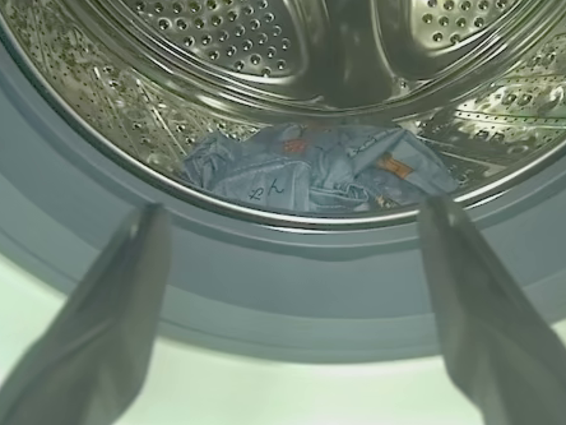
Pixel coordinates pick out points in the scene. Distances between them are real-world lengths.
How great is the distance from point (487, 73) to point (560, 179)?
0.274m

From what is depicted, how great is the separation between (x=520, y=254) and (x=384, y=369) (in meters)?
0.078

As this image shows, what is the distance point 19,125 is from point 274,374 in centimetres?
14.9

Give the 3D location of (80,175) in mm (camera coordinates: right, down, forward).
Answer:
(-82, -15, 256)

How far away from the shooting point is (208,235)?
11.17 inches

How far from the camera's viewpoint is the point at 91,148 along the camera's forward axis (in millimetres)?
274

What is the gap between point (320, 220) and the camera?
12.16 inches

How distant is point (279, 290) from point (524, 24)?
359 millimetres

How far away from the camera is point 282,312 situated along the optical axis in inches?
10.47

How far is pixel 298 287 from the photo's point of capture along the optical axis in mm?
276

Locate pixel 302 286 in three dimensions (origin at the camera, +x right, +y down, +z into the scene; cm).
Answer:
(0.9, 3.1, 27.7)

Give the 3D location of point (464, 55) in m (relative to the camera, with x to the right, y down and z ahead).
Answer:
(0.158, -0.134, 0.519)

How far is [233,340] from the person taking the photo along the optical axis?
0.269 meters

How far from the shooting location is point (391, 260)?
11.30 inches

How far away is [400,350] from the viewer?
0.274 metres

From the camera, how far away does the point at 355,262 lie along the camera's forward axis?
28.8 cm
